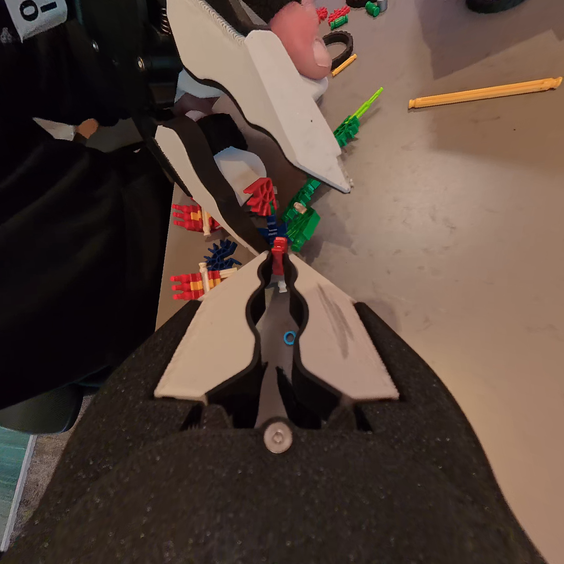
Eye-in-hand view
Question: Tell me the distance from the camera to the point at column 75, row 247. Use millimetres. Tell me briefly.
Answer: Roughly 255 mm from the viewpoint.

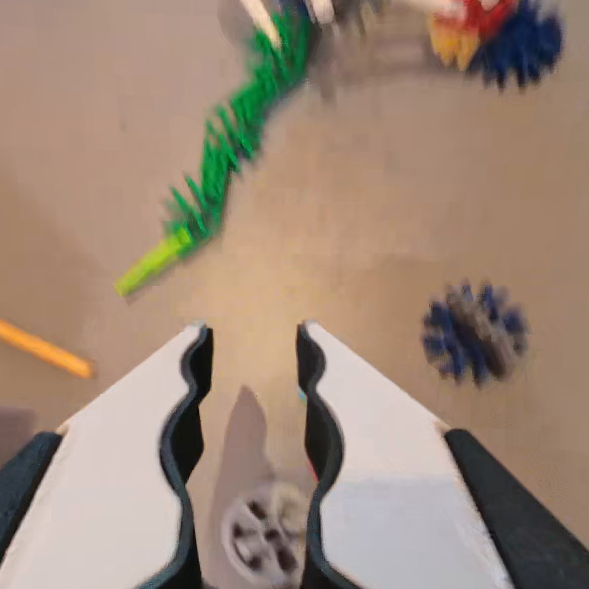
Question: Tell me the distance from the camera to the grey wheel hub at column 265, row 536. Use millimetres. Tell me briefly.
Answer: Roughly 187 mm from the viewpoint.

